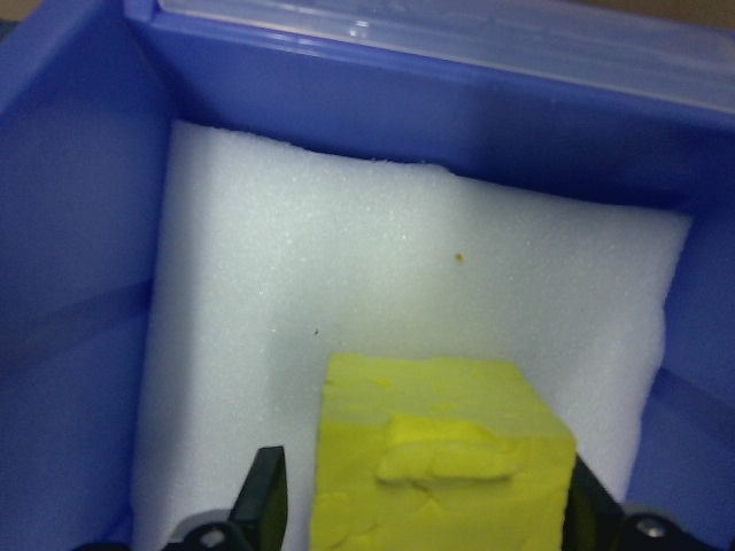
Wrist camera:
Estimate how far from the lens the yellow foam block located at (442, 458) is. Tell me briefly.
About 5in from the camera.
Camera distance of the spot at (373, 249)? Tell me briefly.
Estimated at 7in.
What depth would a depth sensor at the camera report for the spot at (29, 111)? Tell me briefly.
Close to 4in.
